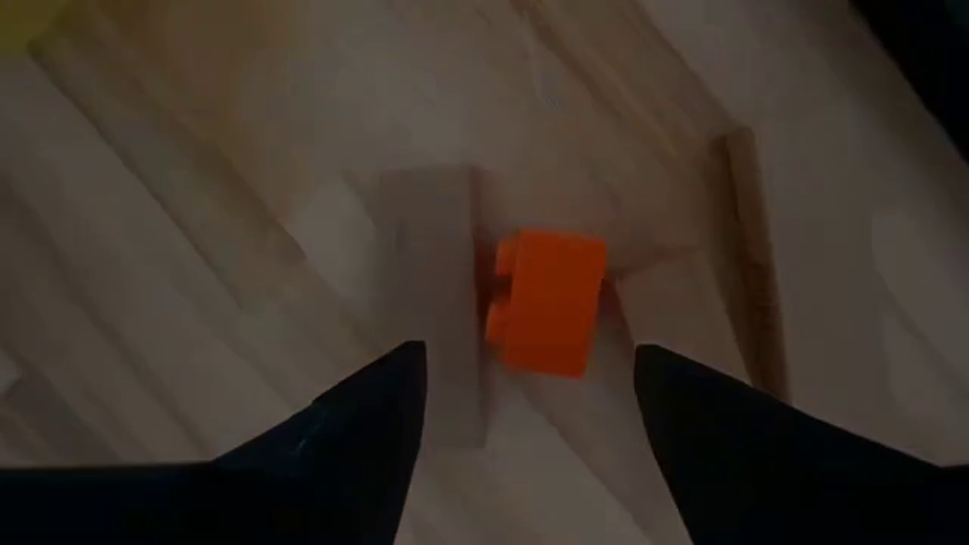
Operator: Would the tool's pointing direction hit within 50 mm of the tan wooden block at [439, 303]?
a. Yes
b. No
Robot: a
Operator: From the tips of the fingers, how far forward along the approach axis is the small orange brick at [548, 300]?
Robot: 0.007 m.
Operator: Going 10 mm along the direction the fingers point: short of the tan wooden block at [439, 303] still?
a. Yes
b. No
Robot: a
